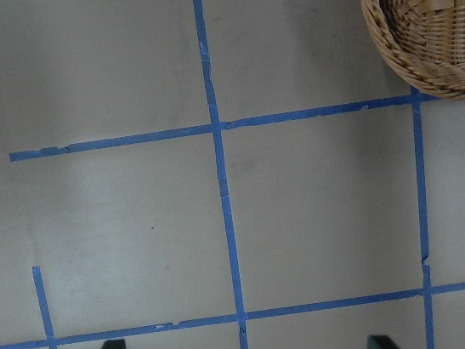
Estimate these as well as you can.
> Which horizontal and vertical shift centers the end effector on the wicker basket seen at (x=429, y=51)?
22.4 centimetres to the right and 19.9 centimetres up.
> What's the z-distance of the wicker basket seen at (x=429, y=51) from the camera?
About 43.8 centimetres.
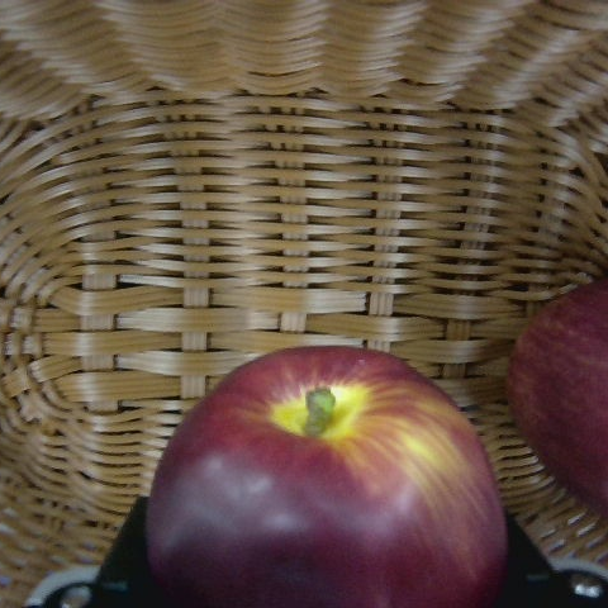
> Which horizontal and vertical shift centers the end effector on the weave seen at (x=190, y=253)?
3.9 centimetres to the left and 7.1 centimetres up.
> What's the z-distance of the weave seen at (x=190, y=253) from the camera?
About 20.3 centimetres.
